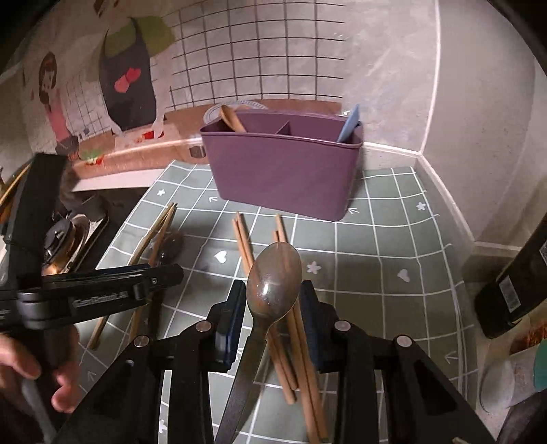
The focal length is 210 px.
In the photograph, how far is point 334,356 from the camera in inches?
2.58

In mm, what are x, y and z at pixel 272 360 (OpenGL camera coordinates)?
(0, -103, -147)

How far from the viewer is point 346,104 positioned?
25.4cm

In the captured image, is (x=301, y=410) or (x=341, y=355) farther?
(x=301, y=410)

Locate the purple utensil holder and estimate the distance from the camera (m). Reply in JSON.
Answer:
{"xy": [284, 171], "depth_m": 0.222}

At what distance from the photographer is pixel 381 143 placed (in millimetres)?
283

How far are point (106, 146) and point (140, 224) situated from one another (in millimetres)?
321

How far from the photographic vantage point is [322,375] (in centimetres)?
13.6

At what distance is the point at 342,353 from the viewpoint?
0.218 ft

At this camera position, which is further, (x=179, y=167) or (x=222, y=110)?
(x=179, y=167)

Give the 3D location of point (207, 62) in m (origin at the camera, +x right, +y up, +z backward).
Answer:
(-0.099, 0.260, -0.233)

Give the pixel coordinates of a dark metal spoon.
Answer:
(274, 277)

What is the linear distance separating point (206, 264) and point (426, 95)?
0.385 metres

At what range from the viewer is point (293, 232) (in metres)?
0.242

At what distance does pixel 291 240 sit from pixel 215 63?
286 millimetres

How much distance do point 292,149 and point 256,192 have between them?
0.268 ft

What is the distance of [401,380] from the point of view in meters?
0.046

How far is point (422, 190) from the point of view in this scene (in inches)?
9.50

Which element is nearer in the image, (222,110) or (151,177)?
(222,110)

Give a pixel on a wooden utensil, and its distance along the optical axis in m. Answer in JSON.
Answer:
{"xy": [232, 118], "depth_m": 0.257}
